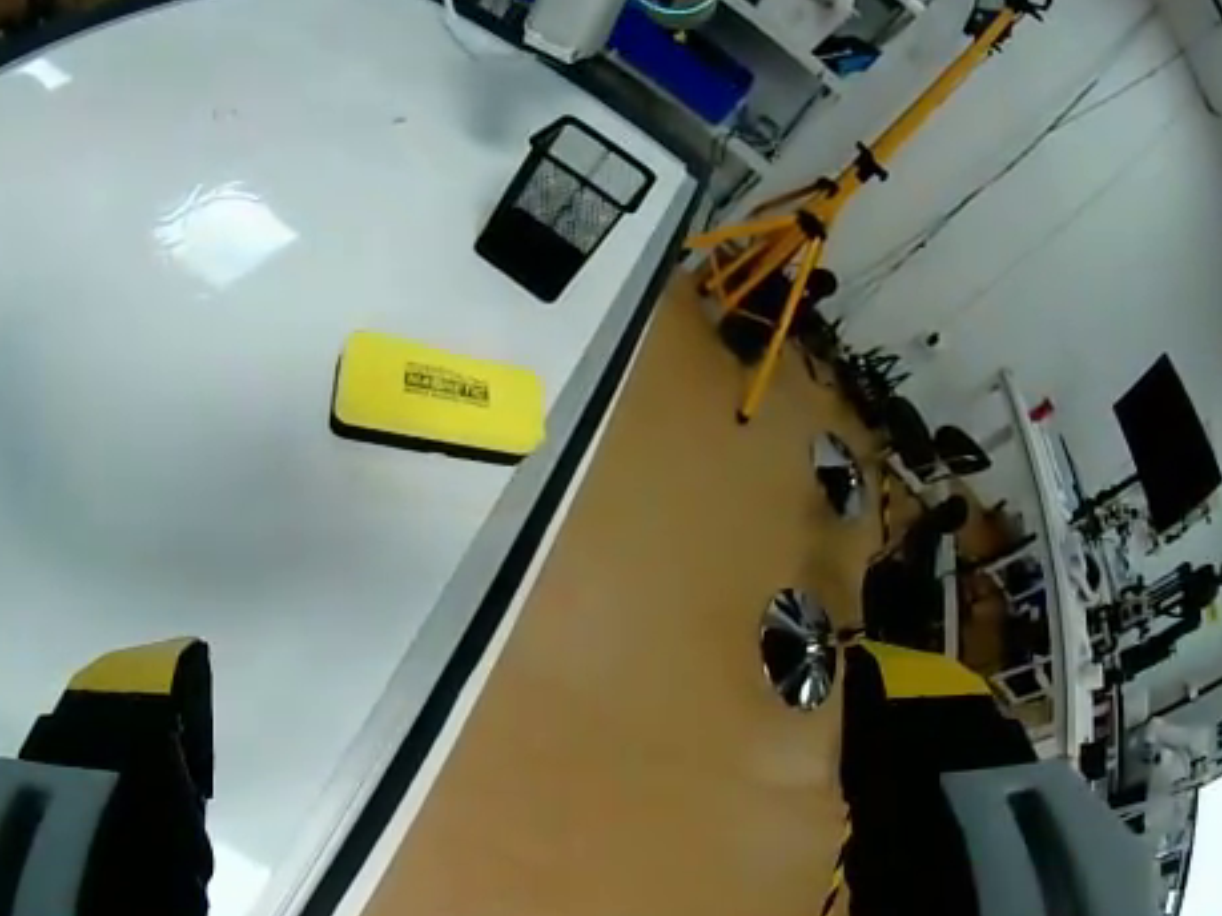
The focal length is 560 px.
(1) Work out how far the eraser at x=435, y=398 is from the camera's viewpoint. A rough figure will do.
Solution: It's roughly 28 cm from the lens.
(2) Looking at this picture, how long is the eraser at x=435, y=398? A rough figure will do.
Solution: Roughly 11 cm at its longest.
